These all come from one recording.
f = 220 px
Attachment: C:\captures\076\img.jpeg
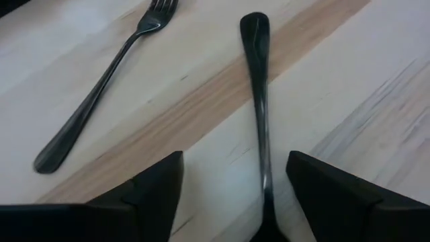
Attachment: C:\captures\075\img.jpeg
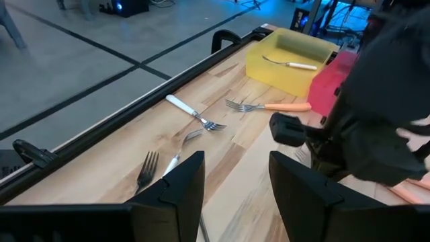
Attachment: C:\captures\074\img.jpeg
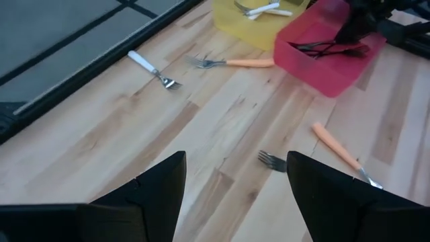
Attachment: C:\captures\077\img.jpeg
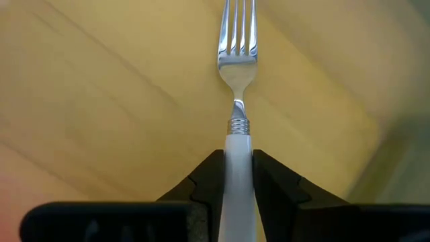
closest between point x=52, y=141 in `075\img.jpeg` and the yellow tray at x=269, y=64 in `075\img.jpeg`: The yellow tray at x=269, y=64 in `075\img.jpeg`.
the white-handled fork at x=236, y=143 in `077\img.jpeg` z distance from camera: 4 inches.
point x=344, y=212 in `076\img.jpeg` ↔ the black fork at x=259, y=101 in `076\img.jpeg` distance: 2 inches.
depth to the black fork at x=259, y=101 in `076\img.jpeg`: 4 inches.
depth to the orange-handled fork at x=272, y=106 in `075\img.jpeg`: 19 inches.
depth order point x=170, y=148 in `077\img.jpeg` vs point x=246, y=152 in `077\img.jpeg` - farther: Point x=170, y=148 in `077\img.jpeg`.
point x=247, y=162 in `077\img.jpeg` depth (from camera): 4 inches.
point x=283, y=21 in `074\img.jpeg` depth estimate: 23 inches.
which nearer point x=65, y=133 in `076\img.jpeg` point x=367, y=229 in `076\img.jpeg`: Point x=367, y=229 in `076\img.jpeg`.
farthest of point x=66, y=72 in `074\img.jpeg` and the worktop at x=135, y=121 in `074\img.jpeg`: Point x=66, y=72 in `074\img.jpeg`.
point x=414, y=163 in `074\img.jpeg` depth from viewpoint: 16 inches.
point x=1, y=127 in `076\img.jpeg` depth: 5 inches.
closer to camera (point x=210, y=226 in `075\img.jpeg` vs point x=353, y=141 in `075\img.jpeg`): Point x=353, y=141 in `075\img.jpeg`.
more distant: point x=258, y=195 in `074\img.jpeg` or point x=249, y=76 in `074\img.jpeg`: Point x=249, y=76 in `074\img.jpeg`.
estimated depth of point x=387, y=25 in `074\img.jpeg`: 16 inches.
